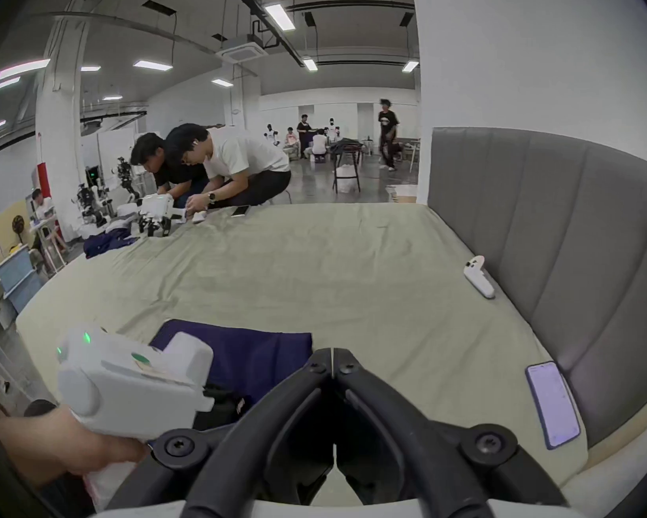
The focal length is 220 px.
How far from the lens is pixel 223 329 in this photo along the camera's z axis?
15.76 inches

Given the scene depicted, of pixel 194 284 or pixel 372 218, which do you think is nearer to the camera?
pixel 194 284

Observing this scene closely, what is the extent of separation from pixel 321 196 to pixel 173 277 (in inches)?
111.31

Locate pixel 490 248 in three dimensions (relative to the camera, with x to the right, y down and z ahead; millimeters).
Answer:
(449, -25, 496)

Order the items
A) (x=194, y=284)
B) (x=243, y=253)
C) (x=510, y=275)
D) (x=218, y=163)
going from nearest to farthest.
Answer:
1. (x=510, y=275)
2. (x=194, y=284)
3. (x=243, y=253)
4. (x=218, y=163)

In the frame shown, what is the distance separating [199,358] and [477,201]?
738 millimetres

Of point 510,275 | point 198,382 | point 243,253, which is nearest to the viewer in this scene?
point 198,382

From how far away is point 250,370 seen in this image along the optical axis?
1.067ft

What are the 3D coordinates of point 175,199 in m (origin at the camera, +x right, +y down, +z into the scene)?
(-1.064, -0.412, 1.354)

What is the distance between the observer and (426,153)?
1.172 meters

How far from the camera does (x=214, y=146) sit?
1060mm

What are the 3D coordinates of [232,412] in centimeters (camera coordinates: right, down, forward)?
(-10.8, 18.0, 21.1)

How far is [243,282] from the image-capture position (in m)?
0.549

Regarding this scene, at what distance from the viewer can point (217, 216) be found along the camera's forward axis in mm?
1034

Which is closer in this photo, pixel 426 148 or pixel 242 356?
pixel 242 356

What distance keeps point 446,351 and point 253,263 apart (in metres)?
0.531

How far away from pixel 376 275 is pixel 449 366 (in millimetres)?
287

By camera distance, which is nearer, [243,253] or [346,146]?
[243,253]

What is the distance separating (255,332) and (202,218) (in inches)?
32.61

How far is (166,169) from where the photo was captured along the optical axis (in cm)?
125.8

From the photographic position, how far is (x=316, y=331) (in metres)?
0.407

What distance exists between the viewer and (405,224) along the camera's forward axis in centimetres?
80.8

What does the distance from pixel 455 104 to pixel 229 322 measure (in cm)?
109.9
